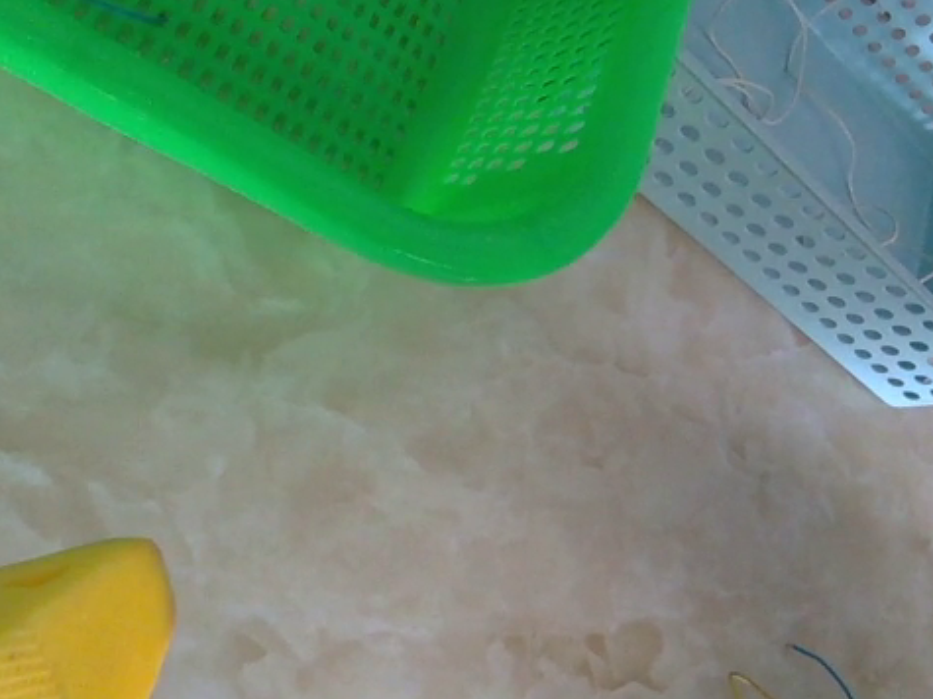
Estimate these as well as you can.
The lateral shift required before the jaws line up with the green basket located at (x=521, y=215) is 0.9 cm to the left.
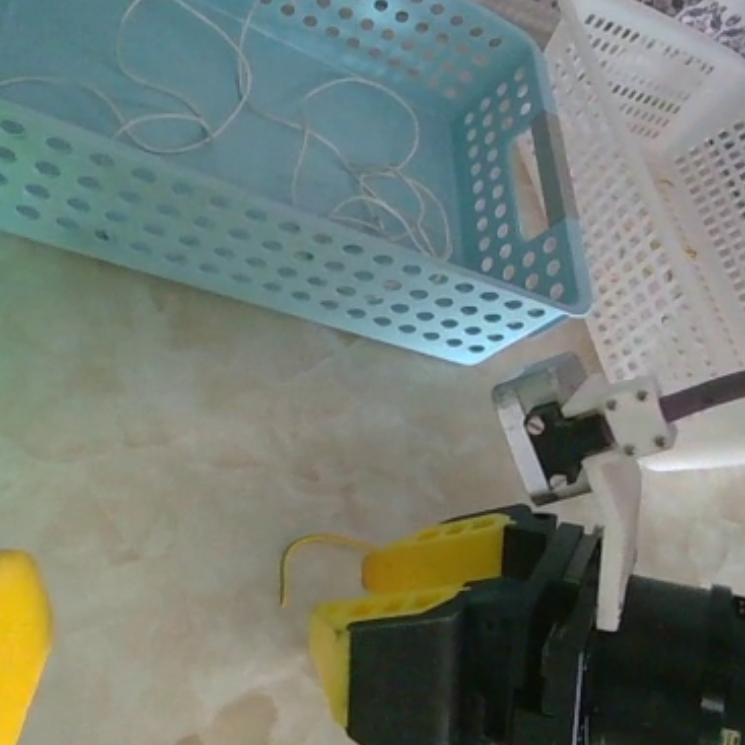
The lateral shift required before the jaws line up with the blue basket located at (x=473, y=323) is 1.4 cm to the right.
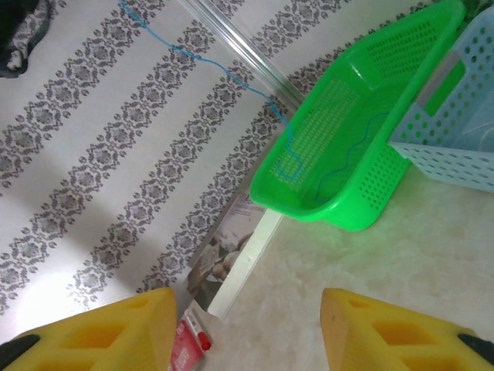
The lateral shift required before the jaws line up with the green perforated plastic basket located at (x=347, y=212) is 12.6 cm to the right.
